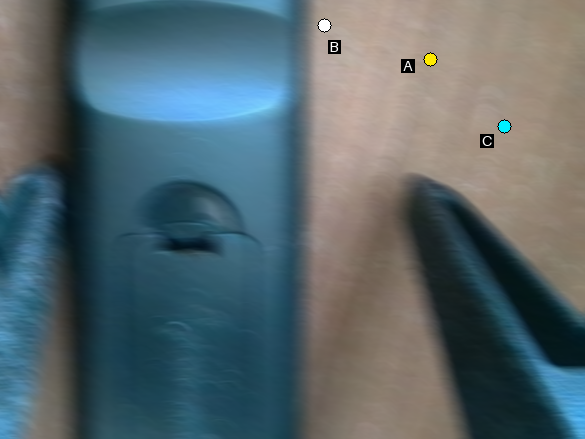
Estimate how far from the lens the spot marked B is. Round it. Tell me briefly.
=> Depth: 15 centimeters.
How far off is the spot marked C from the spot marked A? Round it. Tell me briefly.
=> Best guess: 3 centimeters.
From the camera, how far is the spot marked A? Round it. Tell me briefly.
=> I'd estimate 16 centimeters.
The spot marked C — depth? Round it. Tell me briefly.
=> It's roughly 17 centimeters from the lens.
